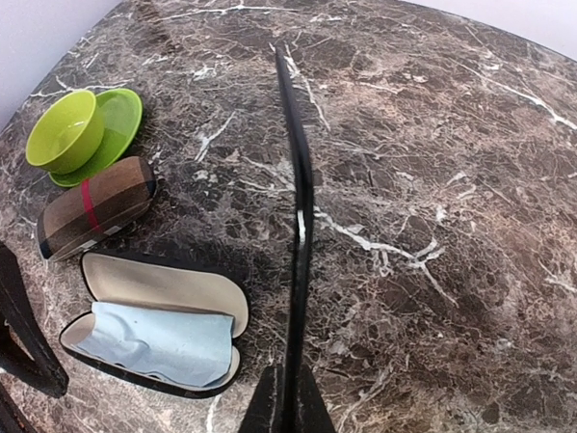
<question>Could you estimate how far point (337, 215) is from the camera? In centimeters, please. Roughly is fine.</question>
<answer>27</answer>
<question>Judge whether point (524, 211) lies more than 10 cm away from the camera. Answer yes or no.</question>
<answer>Yes</answer>
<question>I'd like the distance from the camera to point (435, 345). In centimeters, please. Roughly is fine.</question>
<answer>22</answer>
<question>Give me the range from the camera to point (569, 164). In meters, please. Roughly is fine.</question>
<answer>0.25</answer>
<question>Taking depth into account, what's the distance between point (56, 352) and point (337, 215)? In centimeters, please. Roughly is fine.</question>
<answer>31</answer>
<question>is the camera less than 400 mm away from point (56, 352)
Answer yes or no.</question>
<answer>Yes</answer>
